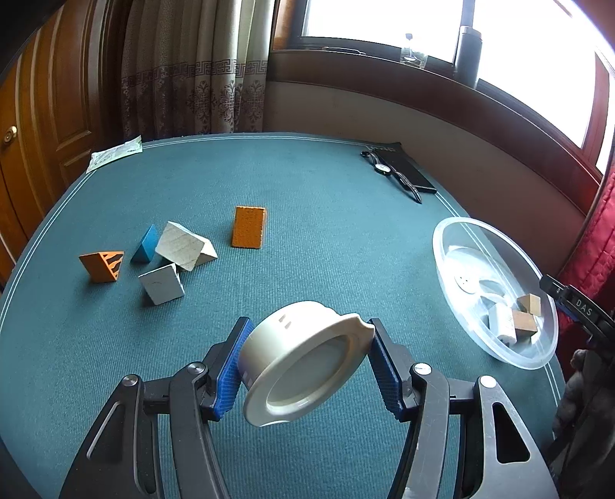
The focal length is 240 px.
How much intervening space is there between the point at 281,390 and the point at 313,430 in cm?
7.0

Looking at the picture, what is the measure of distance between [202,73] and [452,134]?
28.48 inches

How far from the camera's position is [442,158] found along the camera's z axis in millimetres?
492

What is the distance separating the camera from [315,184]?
13.16 inches

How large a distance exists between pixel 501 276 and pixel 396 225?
18.1 centimetres

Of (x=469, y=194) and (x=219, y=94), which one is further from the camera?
(x=219, y=94)

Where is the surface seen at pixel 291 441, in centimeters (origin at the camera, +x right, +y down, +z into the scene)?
(-1.0, 11.7, 11.9)

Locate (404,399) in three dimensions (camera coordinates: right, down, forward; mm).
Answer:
(32, 46, 63)

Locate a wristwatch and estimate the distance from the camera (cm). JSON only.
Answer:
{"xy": [384, 169], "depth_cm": 40.0}

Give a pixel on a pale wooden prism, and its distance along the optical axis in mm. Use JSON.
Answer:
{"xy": [184, 246], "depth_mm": 184}

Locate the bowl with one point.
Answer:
(445, 246)

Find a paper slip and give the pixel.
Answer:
[115,154]

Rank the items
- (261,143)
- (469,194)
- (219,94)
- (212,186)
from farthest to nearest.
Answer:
(219,94)
(469,194)
(261,143)
(212,186)

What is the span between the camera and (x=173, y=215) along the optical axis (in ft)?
0.826

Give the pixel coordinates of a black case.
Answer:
(406, 173)

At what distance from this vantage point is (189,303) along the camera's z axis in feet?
0.585

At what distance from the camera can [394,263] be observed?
0.243 meters

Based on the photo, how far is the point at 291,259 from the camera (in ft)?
0.748

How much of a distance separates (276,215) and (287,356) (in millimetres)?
220

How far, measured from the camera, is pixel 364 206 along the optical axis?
312 mm

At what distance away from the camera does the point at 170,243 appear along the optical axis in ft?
0.590

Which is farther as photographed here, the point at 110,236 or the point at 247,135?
the point at 247,135

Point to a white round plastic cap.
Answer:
(304, 357)
